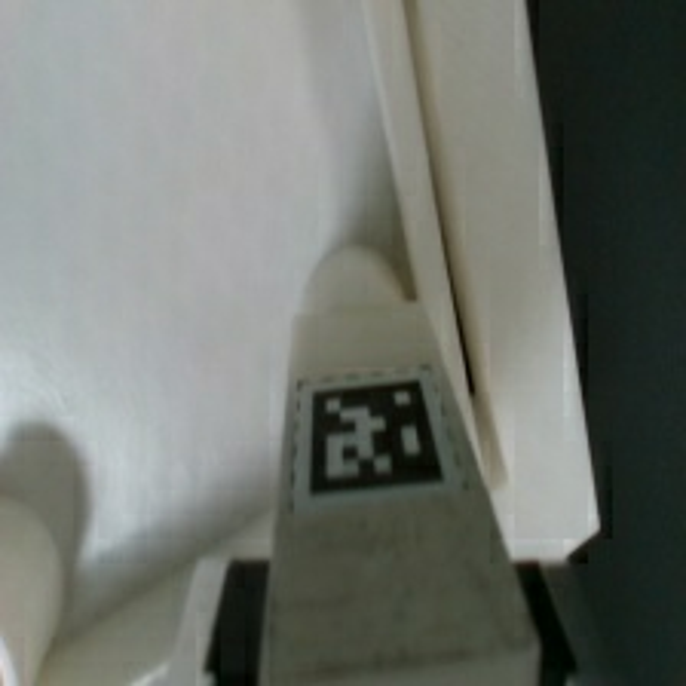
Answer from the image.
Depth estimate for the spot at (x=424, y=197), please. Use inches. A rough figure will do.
4 in
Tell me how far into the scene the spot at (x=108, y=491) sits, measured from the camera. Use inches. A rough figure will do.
5 in
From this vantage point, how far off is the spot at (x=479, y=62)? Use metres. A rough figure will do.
0.10 m
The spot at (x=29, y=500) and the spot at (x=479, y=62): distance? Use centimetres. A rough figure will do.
14 cm
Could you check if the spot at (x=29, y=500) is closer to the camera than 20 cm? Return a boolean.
true
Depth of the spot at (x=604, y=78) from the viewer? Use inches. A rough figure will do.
5 in
